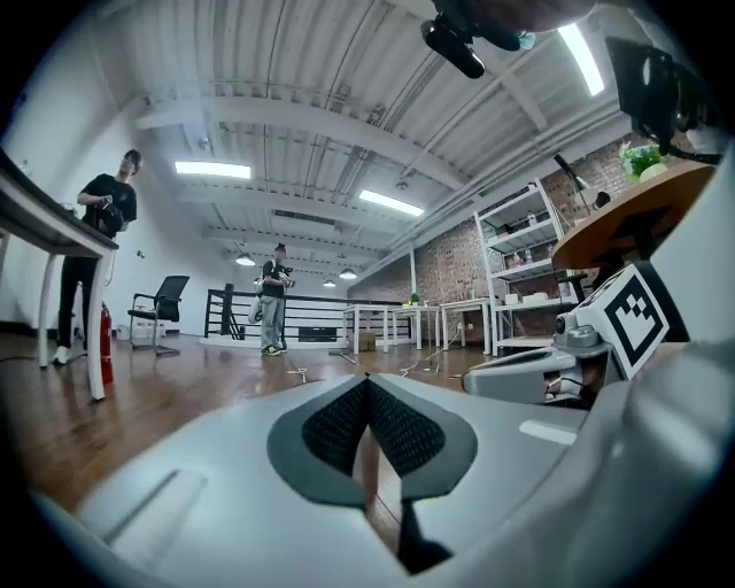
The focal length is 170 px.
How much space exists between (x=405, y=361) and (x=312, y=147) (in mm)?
3258

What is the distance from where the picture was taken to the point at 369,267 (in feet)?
21.437

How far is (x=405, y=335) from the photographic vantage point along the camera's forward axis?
166.34 inches

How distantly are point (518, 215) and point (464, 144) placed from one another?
1.325 m

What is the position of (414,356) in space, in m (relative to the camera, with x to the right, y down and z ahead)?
(0.643, 0.909, 2.201)

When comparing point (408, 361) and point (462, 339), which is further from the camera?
point (462, 339)

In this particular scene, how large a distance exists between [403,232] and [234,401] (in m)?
4.146

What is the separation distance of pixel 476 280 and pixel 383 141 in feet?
8.637

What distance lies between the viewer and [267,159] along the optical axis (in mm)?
2169

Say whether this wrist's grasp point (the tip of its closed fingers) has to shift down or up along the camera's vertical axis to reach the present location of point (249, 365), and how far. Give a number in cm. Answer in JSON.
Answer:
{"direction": "down", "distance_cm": 72.3}

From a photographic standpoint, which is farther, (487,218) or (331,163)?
(331,163)

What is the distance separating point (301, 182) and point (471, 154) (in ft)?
9.728

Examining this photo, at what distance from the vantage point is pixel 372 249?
5.827 metres

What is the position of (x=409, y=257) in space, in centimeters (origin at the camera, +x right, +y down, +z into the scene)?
(116.7, -85.5, 456.5)

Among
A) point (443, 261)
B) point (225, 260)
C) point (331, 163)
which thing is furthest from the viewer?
point (225, 260)

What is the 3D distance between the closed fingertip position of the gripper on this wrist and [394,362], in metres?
2.023

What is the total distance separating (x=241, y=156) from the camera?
199.1 centimetres

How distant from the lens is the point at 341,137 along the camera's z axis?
170.0 centimetres

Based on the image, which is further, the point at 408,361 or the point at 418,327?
the point at 418,327

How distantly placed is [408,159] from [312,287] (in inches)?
204.34

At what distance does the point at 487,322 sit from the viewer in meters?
1.999

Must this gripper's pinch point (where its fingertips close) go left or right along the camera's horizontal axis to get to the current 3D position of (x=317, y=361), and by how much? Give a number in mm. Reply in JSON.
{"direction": "left", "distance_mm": 596}

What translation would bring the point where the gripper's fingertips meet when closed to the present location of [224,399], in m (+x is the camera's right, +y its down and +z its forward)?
(-0.805, 0.566, 0.603)

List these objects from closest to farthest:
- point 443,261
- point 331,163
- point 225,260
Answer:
point 331,163 < point 443,261 < point 225,260

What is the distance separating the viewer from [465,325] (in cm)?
288.9

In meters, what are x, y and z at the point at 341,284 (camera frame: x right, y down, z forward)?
(-0.980, -0.204, 6.824)

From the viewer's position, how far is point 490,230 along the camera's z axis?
2455 millimetres
